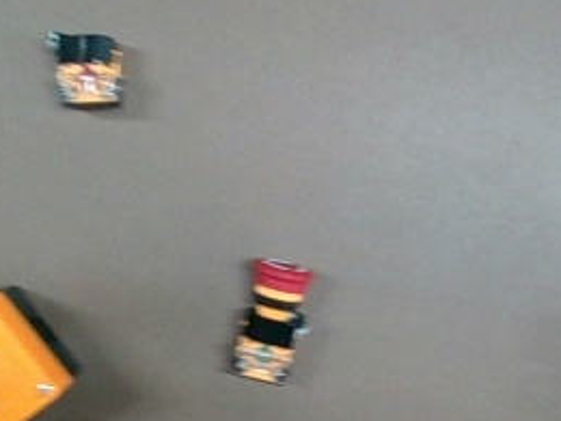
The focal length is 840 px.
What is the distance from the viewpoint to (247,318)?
0.53 meters

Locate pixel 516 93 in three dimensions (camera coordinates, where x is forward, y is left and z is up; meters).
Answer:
(0.542, -0.155, 0.076)

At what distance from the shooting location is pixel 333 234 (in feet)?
1.79

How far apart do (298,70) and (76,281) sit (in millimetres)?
197

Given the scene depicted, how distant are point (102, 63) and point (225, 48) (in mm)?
77

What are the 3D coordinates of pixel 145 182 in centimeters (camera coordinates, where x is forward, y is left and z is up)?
(54.6, 8.5, 1.7)

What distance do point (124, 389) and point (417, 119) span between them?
260mm

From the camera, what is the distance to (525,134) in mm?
543

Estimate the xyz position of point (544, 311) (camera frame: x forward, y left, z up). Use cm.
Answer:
(54.7, -17.8, -6.8)

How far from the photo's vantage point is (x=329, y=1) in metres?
0.54

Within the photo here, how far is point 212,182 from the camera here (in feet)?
1.79

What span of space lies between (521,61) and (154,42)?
0.24 m

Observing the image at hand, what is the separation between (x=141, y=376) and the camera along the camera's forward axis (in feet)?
1.81

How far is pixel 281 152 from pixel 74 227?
0.14 meters

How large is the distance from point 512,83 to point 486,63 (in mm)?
21

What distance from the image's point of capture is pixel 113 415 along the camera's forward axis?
552 millimetres

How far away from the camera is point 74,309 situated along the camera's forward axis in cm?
54.9

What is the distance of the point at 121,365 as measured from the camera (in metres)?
0.55
